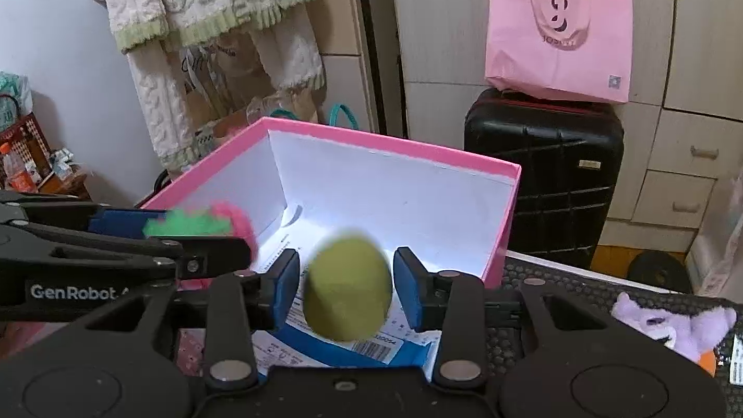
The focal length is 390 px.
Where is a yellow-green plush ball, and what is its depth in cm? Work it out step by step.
Location: (349, 287)
Opposite edges: (347, 231), (347, 342)
Span in the image = 342 - 231 = 111 px
Physical span ≈ 4.0 cm
Depth = focal length × physical span / span in the image = 390 × 4.0 / 111 = 14.1 cm
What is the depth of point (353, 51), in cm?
115.8
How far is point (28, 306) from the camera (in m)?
0.079
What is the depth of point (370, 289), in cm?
12.9
